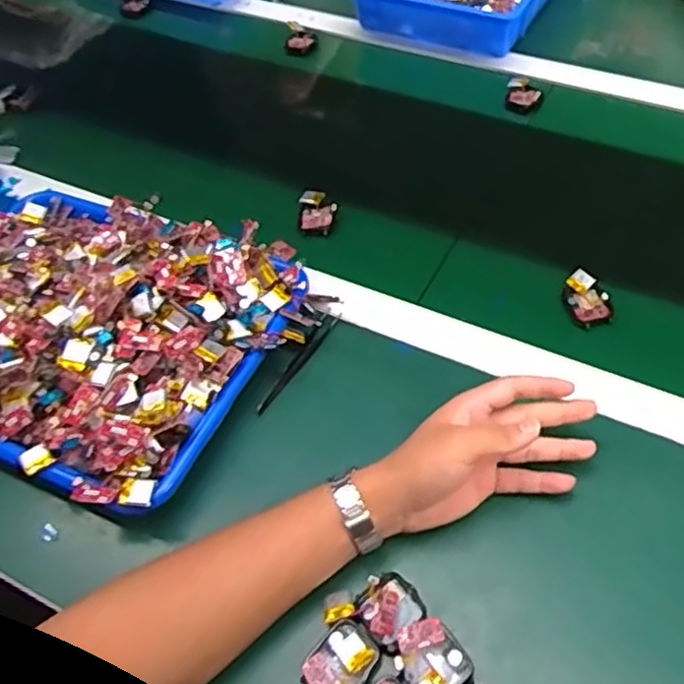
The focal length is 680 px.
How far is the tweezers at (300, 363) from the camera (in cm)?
59.2
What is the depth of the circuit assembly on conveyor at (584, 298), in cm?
61.9
